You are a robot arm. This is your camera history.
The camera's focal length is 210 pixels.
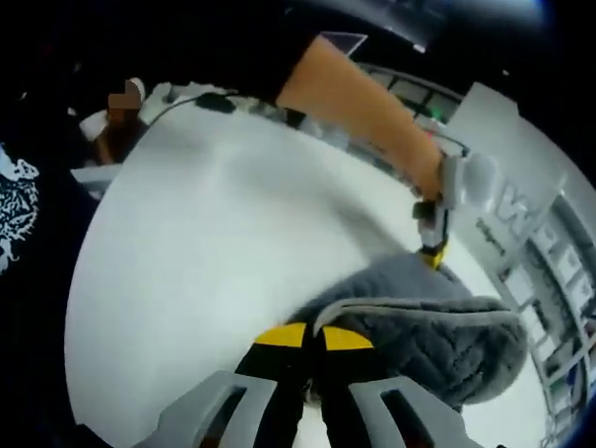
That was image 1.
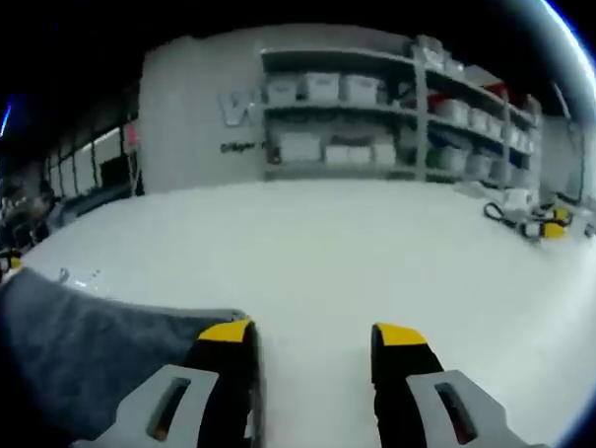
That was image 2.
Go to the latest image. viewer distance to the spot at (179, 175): 225.7 centimeters
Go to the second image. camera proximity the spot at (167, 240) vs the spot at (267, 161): The spot at (167, 240)
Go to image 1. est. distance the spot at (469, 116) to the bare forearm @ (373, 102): 294.4 centimeters
